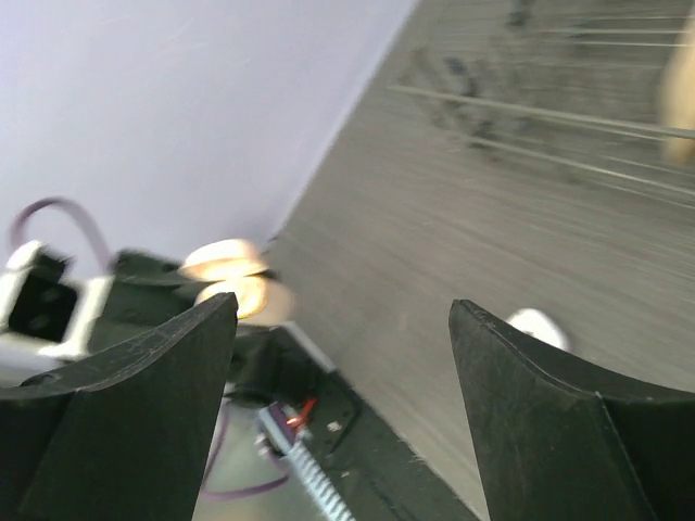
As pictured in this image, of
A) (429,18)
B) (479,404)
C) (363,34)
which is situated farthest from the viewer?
(363,34)

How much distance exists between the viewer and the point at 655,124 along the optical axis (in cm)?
38.6

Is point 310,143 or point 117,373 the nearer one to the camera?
point 117,373

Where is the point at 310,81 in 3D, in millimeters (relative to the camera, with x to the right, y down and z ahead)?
(-67, -306, 729)

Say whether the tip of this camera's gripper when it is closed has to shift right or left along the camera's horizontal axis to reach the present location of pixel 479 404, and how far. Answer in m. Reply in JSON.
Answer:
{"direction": "right", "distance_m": 0.039}

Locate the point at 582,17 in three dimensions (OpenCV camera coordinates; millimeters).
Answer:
(262, -272, 472)

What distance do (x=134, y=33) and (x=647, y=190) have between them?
630 millimetres

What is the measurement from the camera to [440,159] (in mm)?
551

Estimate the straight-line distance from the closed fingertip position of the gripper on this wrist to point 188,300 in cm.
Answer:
16.5

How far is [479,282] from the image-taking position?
1.487 feet

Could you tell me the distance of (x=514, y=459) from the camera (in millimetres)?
93

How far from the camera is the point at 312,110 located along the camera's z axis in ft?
2.471

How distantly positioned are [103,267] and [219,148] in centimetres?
26.2

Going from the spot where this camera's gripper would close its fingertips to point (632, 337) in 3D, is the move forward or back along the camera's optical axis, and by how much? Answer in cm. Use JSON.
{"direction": "forward", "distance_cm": 19.7}

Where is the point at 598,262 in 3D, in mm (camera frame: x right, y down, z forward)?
(227, 2, 384)

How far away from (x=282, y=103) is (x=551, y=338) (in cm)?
56.3

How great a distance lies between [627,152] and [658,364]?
0.197 meters

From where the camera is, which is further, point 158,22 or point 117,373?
point 158,22

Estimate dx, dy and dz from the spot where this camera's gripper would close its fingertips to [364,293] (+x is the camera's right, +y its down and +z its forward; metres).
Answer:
(0.022, 0.026, 0.406)

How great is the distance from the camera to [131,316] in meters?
0.271

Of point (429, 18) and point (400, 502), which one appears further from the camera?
point (429, 18)

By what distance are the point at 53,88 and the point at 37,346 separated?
16.94 inches

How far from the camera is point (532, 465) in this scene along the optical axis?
83 mm

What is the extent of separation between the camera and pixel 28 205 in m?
0.570

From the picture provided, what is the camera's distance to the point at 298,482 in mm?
515

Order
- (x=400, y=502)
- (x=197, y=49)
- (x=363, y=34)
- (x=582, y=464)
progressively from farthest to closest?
(x=363, y=34), (x=197, y=49), (x=400, y=502), (x=582, y=464)

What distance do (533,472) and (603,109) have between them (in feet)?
1.479
